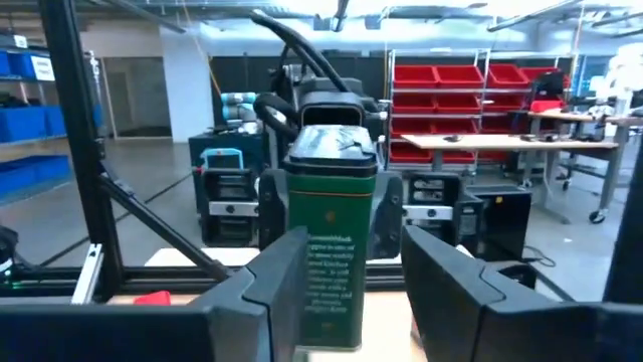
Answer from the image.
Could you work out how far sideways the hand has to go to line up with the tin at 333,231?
left by 7 millimetres
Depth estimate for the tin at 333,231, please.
around 110 millimetres
